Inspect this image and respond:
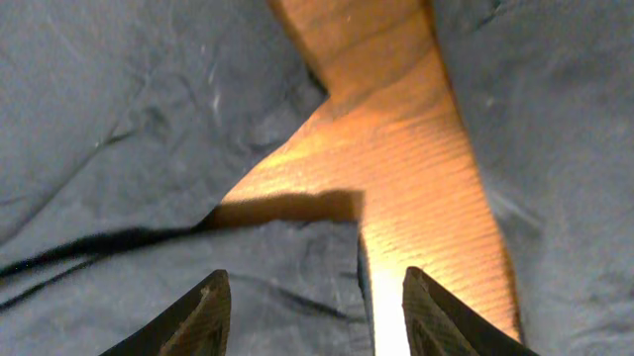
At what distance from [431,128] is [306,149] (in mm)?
67

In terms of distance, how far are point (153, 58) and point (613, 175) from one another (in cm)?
25.0

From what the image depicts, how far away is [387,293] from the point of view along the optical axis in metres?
0.185

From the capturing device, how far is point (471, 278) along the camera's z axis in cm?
17.9

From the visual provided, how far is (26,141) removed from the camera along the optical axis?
0.195 m

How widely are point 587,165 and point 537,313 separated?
0.083 m

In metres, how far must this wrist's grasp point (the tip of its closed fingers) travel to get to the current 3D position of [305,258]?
0.089

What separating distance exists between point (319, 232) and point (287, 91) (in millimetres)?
78

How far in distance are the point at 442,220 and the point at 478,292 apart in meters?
0.047

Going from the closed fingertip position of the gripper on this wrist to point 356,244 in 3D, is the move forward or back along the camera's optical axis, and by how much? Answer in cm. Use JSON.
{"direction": "forward", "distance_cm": 8.1}

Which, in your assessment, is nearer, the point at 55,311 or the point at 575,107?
the point at 575,107

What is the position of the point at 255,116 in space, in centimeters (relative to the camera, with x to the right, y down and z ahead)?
(-3.2, -3.3, 17.6)

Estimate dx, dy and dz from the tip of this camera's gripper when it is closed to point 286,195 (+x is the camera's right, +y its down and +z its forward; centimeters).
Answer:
(-1.5, -2.4, 8.8)

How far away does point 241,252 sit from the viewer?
18.7cm

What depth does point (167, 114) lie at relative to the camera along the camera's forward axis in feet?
0.596

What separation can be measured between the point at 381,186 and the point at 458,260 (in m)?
0.060

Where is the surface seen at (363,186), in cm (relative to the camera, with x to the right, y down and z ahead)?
(2.7, 0.5, 17.7)

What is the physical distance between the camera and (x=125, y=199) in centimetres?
19.2

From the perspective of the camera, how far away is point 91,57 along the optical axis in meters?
0.181

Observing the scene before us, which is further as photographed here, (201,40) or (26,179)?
(26,179)

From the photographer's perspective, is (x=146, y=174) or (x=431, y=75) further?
(x=146, y=174)

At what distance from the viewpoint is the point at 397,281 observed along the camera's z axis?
18.4cm

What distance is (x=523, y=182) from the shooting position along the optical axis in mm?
166

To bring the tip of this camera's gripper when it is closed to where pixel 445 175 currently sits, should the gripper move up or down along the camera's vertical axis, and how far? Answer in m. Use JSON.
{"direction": "up", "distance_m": 0.035}

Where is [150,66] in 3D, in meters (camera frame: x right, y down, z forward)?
(-0.092, -0.062, 0.178)
